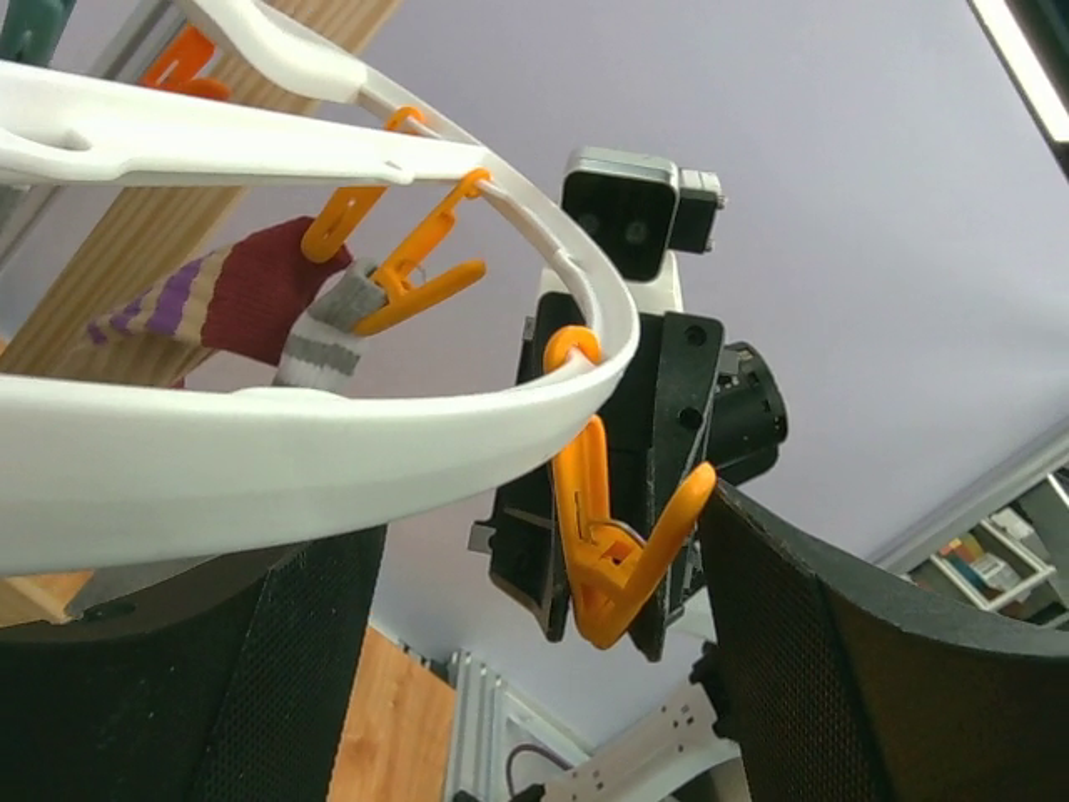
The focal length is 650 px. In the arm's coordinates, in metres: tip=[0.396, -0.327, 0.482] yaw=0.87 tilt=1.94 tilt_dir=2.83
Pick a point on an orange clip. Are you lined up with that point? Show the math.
Orange clip: pixel (618, 568)
Where the gripper would land, going straight down: (540, 495)
Gap right in the picture ≈ 0.021 m
Gap up in the picture ≈ -0.011 m
Picture right, in the arm's axes = (cos(yaw), sin(yaw)) = (cos(0.87), sin(0.87)) = (0.645, 0.764)
Picture up, in the arm's axes = (-sin(yaw), cos(yaw)) = (-0.764, 0.645)
Move = gap right * picture right + gap up * picture up = 0.021 * (0.645, 0.764) + (-0.011) * (-0.764, 0.645) = (0.022, 0.009) m
New position = tip + move = (0.396, -0.327) + (0.022, 0.009) = (0.418, -0.318) m
Length of the move = sqrt(0.022^2 + 0.009^2) = 0.024 m
Lined up (within 0.02 m)? 0.024 >= 0.02, so no
